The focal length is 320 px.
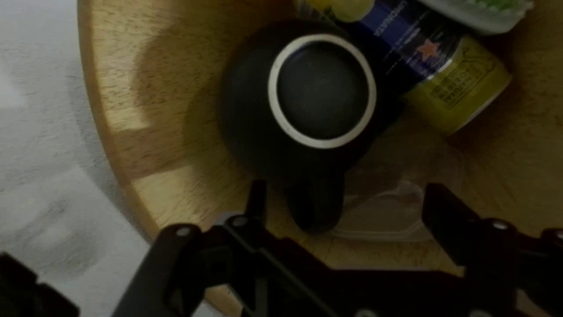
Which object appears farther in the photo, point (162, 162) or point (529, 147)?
point (162, 162)

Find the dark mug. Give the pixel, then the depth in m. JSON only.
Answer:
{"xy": [253, 128], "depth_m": 0.173}

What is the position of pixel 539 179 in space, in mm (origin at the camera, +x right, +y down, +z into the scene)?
(136, 11, 172)

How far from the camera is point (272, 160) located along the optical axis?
17.7 cm

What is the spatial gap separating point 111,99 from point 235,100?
92 millimetres

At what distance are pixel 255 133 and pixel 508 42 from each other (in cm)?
16.3

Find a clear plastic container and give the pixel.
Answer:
[382,215]

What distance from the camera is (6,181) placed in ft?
0.717

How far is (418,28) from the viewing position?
191mm

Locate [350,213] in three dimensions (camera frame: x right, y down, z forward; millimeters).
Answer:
(45, 36, 216)

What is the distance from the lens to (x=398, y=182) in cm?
21.1

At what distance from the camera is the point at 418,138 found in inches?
8.73

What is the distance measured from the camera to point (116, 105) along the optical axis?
0.211m

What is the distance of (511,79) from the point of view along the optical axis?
190 millimetres

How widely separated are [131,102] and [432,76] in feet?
0.629

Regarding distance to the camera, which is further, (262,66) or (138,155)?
(138,155)

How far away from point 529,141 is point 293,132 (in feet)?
0.440

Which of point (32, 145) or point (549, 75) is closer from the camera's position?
point (549, 75)

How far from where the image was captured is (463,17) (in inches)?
7.21
